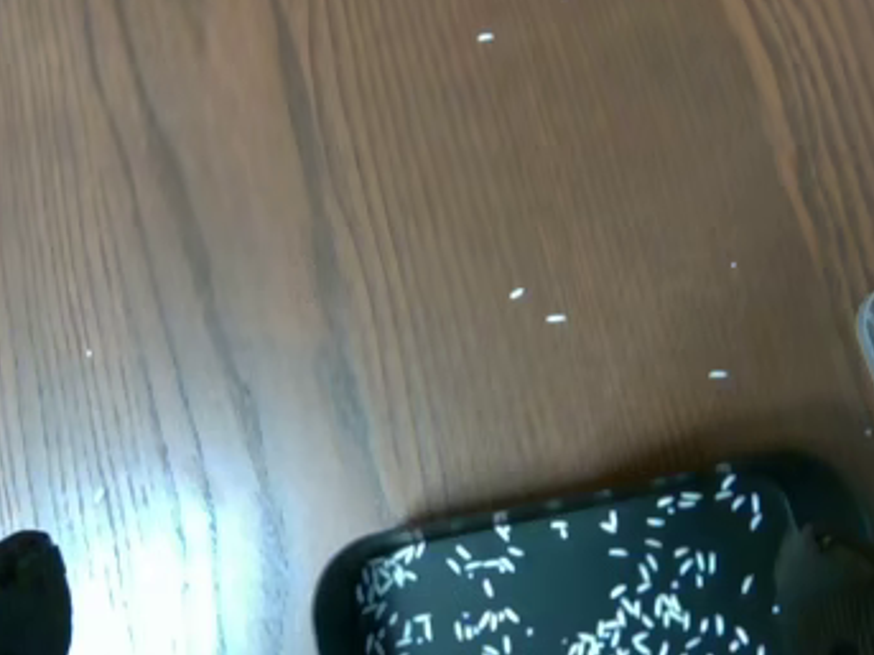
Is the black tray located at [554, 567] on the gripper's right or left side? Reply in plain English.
To center on the black tray located at [554, 567], the arm must translate right.
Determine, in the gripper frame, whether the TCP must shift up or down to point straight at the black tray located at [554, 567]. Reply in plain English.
In the tool frame, the vertical direction toward the black tray located at [554, 567] is down.
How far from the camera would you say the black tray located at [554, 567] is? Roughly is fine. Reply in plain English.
The range from the camera to the black tray located at [554, 567] is 12 inches.
